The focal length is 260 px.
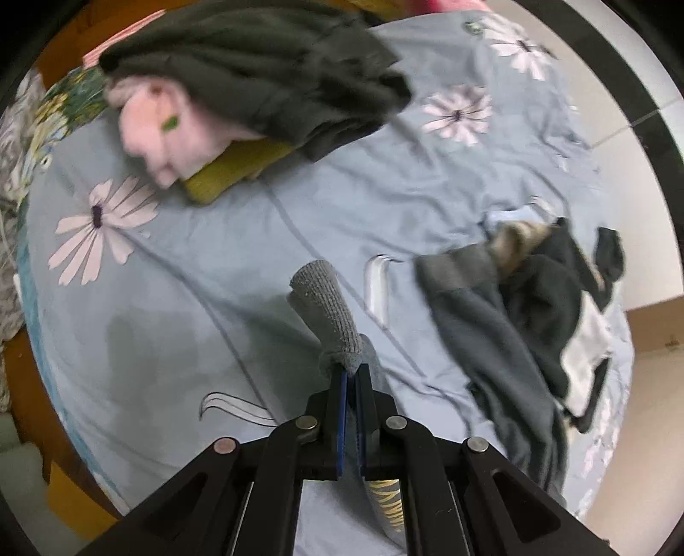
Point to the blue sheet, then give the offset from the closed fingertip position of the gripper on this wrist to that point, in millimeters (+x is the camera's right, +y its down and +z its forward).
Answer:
(214,257), offset (-123, -75, 94)

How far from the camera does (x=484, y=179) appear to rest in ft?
1.091

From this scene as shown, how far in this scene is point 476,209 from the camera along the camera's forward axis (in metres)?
0.327

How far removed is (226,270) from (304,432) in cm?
19.6

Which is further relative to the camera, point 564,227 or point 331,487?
point 564,227

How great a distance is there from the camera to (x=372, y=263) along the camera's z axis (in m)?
0.285

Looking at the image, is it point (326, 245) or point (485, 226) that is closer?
point (326, 245)

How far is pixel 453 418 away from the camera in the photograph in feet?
0.926

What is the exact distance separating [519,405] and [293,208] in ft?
1.255

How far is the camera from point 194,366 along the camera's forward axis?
0.659 feet

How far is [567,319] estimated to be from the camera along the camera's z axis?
0.857 feet

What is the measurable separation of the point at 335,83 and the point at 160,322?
243mm

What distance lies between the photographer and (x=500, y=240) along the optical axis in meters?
0.330

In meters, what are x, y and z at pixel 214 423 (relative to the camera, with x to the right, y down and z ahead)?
(-0.117, 0.111, 0.196)

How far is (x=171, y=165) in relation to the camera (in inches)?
6.15

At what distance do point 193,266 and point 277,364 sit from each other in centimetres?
12.1

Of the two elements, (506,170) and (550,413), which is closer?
(550,413)

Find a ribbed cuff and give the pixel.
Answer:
[325, 300]

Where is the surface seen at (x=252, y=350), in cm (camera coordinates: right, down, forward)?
(-8.3, 4.6, 22.3)
